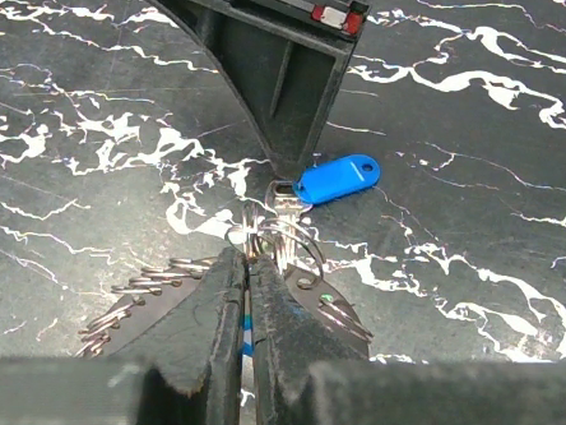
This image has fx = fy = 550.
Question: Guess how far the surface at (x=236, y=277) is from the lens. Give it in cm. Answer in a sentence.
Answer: I'd estimate 12.1 cm.

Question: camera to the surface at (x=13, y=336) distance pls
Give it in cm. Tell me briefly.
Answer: Approximately 26.1 cm.

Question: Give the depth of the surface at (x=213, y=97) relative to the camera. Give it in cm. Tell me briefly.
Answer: Maybe 33.5 cm.

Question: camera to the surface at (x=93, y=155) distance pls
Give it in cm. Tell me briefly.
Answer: Estimated at 31.7 cm.

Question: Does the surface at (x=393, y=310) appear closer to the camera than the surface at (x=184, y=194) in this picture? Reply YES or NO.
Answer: YES

